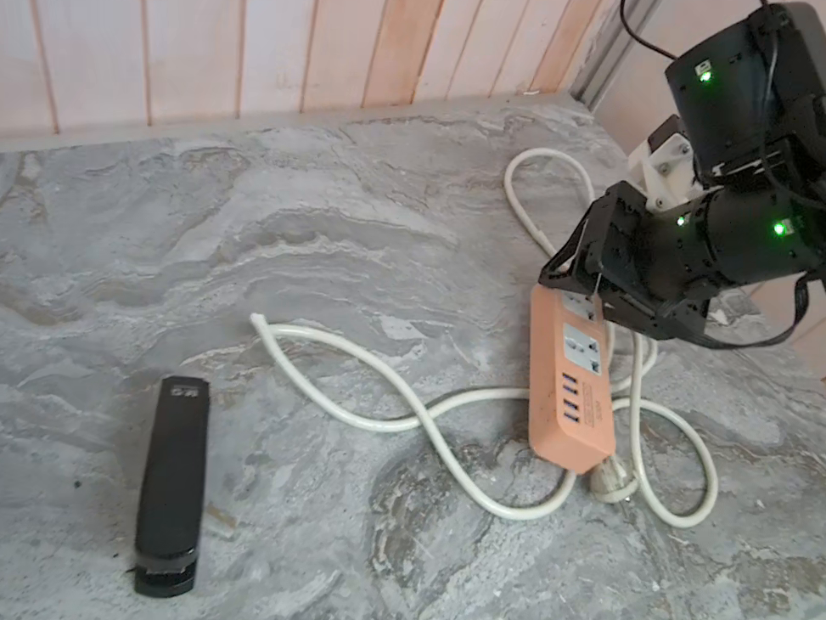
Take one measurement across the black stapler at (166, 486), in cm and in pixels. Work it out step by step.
Actual size ≈ 2.9 cm
Edge pixels: (142, 483), (204, 491)
Size in the image = sqrt((204 - 142)^2 + (491 - 483)^2) = 63 px
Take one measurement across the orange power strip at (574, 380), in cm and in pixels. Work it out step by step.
Actual size ≈ 5.8 cm
Edge pixels: (528, 380), (609, 380)
Size in the image = 609 - 528 = 81 px
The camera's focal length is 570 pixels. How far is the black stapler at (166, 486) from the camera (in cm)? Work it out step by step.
Depth = focal length * actual size / size in the image = 570 * 2.9 / 63 = 26.2 cm
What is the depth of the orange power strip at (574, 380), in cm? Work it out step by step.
Depth = focal length * actual size / size in the image = 570 * 5.8 / 81 = 40.8 cm
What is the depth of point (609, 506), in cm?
40.4
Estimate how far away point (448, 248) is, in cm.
48.8
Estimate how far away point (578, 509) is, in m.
0.394
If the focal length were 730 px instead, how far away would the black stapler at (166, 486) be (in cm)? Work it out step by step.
Depth = focal length * actual size / size in the image = 730 * 2.9 / 63 = 33.6 cm
